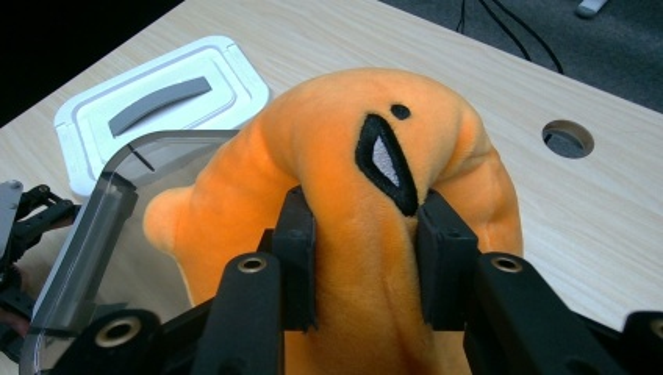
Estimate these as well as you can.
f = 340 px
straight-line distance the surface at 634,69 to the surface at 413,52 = 1.243 m.
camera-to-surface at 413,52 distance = 0.428 m.
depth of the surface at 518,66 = 0.405 m.
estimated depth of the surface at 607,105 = 0.369 m.
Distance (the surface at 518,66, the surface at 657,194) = 0.194 m.
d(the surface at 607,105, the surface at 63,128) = 0.626 m.
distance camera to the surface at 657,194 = 0.316 m.
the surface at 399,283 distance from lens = 0.081 m.
